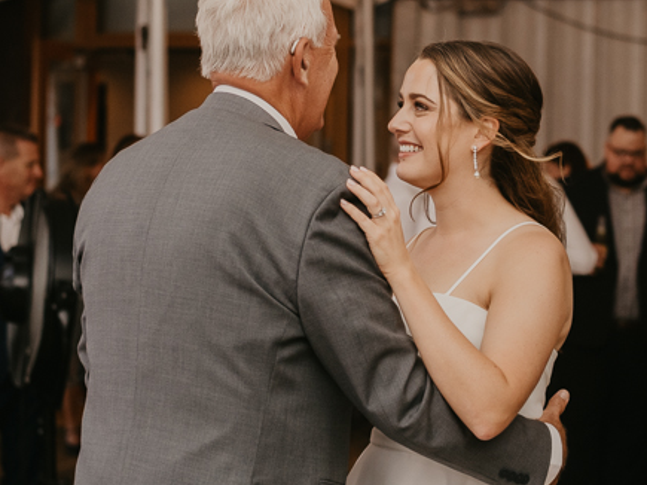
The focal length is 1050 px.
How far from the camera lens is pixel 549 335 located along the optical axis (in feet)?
5.08

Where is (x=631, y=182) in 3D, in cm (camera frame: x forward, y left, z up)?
(458, -137, 27)

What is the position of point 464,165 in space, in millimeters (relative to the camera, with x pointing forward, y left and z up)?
(1797, -243, 132)

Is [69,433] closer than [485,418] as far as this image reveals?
No

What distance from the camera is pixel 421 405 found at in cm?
136

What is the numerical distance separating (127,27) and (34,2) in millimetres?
790

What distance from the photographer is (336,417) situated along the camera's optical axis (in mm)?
1411

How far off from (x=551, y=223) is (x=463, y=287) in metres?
0.30

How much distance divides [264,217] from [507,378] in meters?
0.42

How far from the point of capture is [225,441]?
1.32 m

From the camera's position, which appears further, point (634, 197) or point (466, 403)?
point (634, 197)

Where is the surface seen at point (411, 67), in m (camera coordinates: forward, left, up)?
(1.80, -0.15, 0.30)

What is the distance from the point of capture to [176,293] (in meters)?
1.33

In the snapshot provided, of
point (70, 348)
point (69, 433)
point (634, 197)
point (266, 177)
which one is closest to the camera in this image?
point (266, 177)

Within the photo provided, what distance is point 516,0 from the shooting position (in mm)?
6979

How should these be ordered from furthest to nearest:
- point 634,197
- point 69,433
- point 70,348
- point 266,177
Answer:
point 69,433 > point 634,197 > point 70,348 > point 266,177

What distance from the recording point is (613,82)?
6.91 m

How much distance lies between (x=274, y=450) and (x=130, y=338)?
23cm

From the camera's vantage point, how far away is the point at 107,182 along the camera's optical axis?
145cm

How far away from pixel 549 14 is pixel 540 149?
921mm

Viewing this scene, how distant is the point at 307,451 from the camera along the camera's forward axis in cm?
137

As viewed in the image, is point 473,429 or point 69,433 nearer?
point 473,429

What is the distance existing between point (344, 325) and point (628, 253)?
355 centimetres
